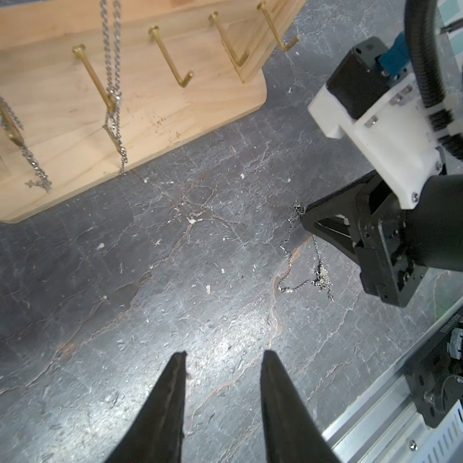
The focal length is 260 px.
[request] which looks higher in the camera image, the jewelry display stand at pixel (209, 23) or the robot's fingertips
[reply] the jewelry display stand at pixel (209, 23)
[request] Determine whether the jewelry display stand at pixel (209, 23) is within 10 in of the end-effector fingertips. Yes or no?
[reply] yes
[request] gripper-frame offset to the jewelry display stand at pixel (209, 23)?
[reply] 0.3 in left, 4.7 in up, 5.2 in forward
